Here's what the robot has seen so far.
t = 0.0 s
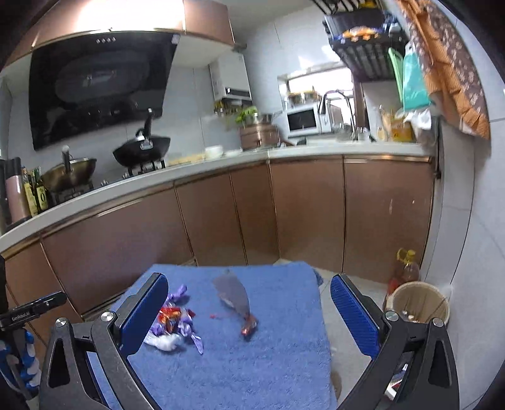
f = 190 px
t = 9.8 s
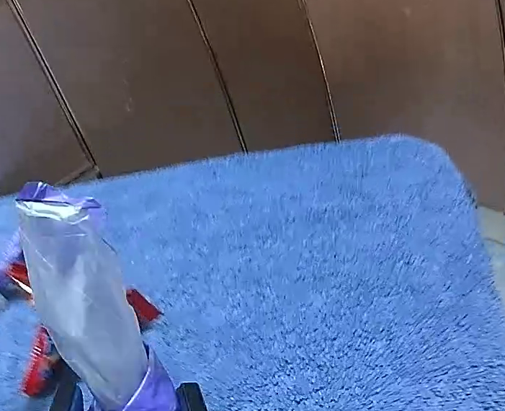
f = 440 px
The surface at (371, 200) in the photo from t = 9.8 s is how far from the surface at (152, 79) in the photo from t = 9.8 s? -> 505 millimeters
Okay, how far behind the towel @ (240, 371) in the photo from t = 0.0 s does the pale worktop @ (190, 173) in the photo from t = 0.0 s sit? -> 483 millimeters
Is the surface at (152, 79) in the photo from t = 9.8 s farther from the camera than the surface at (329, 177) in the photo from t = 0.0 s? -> No
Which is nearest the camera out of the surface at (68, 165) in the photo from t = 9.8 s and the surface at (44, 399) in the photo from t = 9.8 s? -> The surface at (44, 399) in the photo from t = 9.8 s
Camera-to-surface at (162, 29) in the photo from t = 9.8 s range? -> 706 millimeters
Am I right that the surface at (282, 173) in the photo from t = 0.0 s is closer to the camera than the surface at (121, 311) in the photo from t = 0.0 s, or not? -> No
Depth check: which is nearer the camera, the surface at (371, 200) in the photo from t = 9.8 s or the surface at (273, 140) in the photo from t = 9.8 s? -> The surface at (371, 200) in the photo from t = 9.8 s
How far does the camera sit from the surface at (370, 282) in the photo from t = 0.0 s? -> 885 millimeters
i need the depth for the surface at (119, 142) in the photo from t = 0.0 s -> 939 millimeters
